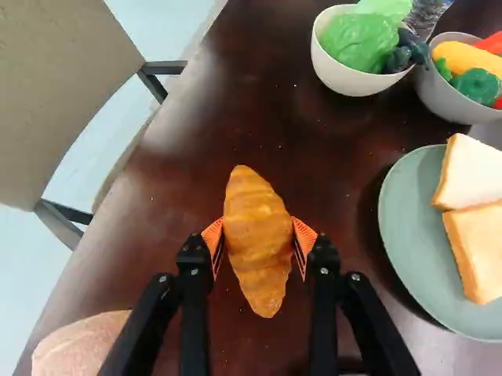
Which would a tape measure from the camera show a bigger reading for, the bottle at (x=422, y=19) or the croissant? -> The bottle
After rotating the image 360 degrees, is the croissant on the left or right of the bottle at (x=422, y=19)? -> Left
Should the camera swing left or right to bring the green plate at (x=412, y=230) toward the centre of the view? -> Right
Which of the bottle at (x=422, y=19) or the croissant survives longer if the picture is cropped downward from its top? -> The croissant
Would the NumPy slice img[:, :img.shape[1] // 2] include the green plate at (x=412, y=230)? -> No
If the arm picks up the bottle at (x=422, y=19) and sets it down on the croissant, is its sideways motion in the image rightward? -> No
